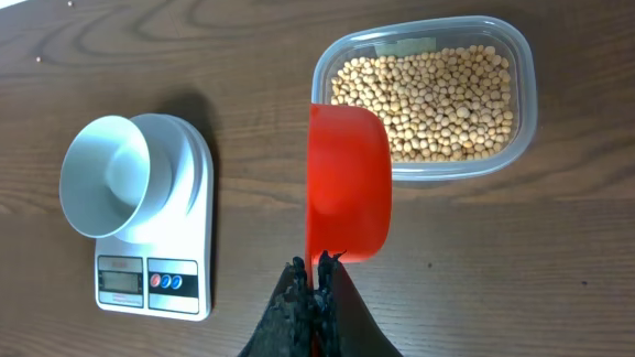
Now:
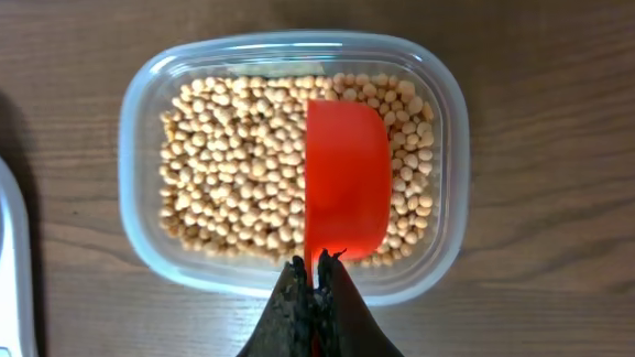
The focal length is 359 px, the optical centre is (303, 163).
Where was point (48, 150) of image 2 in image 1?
[230, 128]
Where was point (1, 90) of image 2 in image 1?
[201, 93]
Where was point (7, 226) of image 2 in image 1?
[204, 173]
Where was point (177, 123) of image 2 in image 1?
[340, 85]
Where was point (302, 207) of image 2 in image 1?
[425, 126]
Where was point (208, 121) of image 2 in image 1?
[360, 83]
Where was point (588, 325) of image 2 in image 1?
out of view
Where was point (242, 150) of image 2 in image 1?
[383, 97]
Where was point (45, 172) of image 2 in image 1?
[226, 143]
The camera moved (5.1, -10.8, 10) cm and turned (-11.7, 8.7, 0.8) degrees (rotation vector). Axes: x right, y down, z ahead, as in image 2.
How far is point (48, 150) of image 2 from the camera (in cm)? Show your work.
In image 1: (230, 128)
Lens distortion: small
With the camera's turn undone = (230, 128) rotated by (11.7, -8.7, -0.8) degrees = (165, 49)
Shift in x = 165 − 48 = 117 px
Pixels from centre = 165 − 303 = -138 px
Depth = (focal length × move right − pixels from centre × move ahead) ÷ shift = (359 × 5.1 − (-138) × 10) ÷ 117 = (1830.9 − (-1380)) ÷ 117 = 3210.9 ÷ 117 = 27.4 cm
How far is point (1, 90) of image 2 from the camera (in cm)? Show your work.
In image 1: (201, 93)
Lens distortion: small
With the camera's turn undone = (201, 93) rotated by (11.7, -8.7, -0.8) degrees = (128, 8)
Shift in x = 128 − 1 = 127 px
Pixels from centre = 128 − 303 = -175 px
Depth = (focal length × move right − pixels from centre × move ahead) ÷ shift = (359 × 5.1 − (-175) × 10) ÷ 127 = (1830.9 − (-1750)) ÷ 127 = 3580.9 ÷ 127 = 28.2 cm
